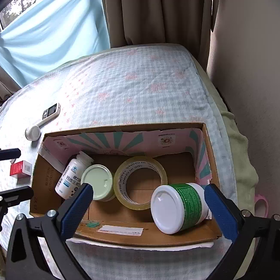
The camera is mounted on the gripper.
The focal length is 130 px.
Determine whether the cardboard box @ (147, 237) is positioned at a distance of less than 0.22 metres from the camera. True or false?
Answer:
true
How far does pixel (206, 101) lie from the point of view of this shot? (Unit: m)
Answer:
0.319 metres
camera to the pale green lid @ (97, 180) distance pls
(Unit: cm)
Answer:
22.6 centimetres
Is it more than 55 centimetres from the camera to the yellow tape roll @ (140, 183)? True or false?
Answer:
false
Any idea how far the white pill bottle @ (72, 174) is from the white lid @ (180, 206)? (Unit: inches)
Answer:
8.1 inches
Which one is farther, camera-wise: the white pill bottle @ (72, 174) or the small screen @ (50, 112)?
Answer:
the small screen
